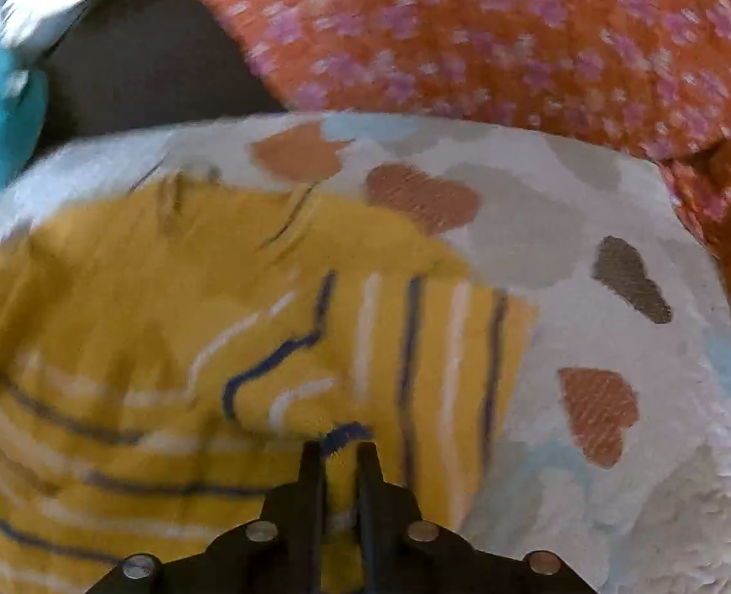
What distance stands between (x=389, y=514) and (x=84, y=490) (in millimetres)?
156

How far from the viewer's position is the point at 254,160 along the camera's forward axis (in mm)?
323

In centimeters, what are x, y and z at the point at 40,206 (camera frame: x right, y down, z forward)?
(-34.5, -11.3, 31.5)

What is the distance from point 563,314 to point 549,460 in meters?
0.092

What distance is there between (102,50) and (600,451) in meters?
0.607

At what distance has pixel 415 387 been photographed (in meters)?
0.165

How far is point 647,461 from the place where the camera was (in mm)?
169

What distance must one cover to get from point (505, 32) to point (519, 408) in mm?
319

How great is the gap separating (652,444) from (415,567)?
0.633 feet

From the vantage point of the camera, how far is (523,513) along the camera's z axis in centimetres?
15.8

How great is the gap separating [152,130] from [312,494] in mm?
466

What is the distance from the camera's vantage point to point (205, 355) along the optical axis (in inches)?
6.73

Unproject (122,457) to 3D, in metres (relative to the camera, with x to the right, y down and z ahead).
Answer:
(-0.113, 0.072, 0.149)

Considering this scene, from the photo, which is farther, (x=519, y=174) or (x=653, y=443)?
(x=519, y=174)

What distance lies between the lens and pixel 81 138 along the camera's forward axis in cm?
41.9

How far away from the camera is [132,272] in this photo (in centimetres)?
22.4

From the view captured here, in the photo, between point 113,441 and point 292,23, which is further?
point 292,23

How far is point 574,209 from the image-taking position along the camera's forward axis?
0.931 feet

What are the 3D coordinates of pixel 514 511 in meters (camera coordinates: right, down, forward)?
(0.073, 0.099, 0.159)

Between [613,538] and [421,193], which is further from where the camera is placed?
[421,193]

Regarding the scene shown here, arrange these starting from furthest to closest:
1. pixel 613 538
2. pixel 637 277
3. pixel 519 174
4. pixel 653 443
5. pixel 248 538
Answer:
pixel 519 174 > pixel 637 277 > pixel 653 443 > pixel 613 538 > pixel 248 538

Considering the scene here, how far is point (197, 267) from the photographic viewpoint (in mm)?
223

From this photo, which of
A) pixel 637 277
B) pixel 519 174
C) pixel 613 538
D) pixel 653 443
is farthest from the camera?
pixel 519 174
